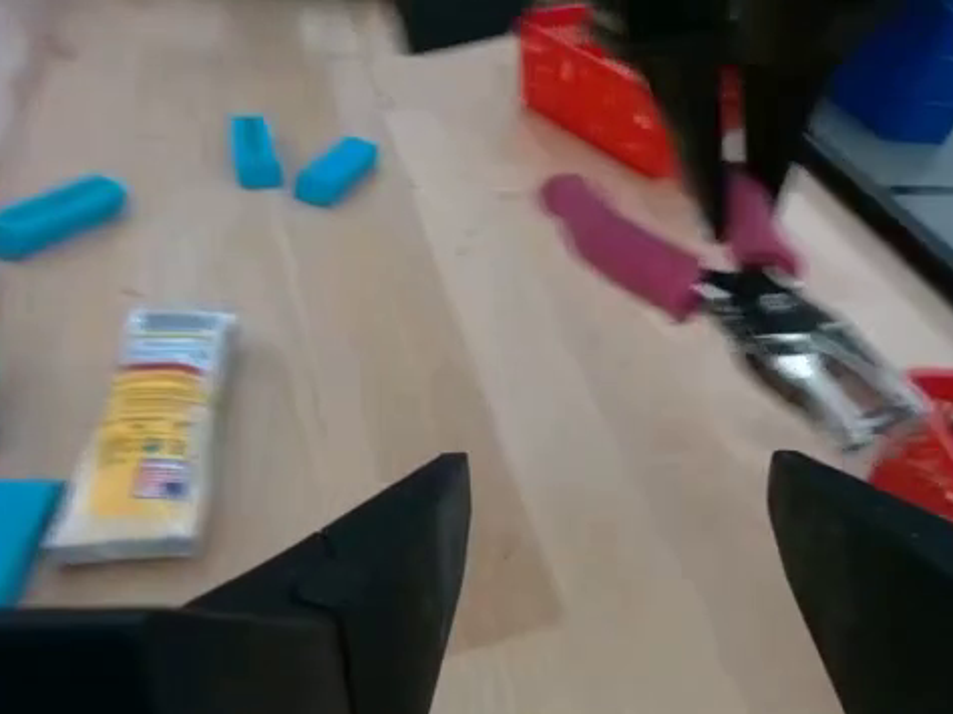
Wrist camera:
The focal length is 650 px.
> With depth held fixed, what translation aligns the gripper with the held pliers in cm? Round it. Digits only. Positive means right and up.
[3, 1]
> need to line the fingers up with the packet, which way, left or right?
left
> Would moving the gripper 3 centimetres in its pointing direction leave it still before the held pliers?
yep
> How far forward, along the gripper's axis, is the blocks from the tips of the jaws in cm? Round it. Digits only.
19
> Say the move that gets the fingers lined up with the blocks. (in cm) Round it. Digits only. Count right and up as positive.
[-23, 2]
